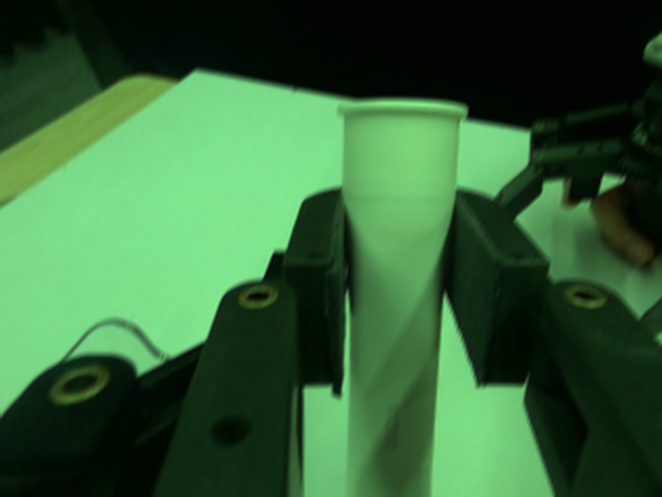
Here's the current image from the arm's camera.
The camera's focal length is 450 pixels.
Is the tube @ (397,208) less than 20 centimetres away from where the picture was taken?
Yep

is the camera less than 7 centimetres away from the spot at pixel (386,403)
Nope

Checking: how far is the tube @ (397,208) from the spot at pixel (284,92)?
42.6 centimetres

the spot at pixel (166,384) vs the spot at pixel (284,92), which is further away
The spot at pixel (284,92)

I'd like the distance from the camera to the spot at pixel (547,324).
7.1 centimetres

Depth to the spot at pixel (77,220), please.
36.0 centimetres

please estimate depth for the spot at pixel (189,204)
36.5 centimetres

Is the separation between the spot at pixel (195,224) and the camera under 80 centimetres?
Yep

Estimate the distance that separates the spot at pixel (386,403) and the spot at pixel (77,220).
33.6 centimetres

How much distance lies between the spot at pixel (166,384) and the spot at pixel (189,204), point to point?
31.0 centimetres

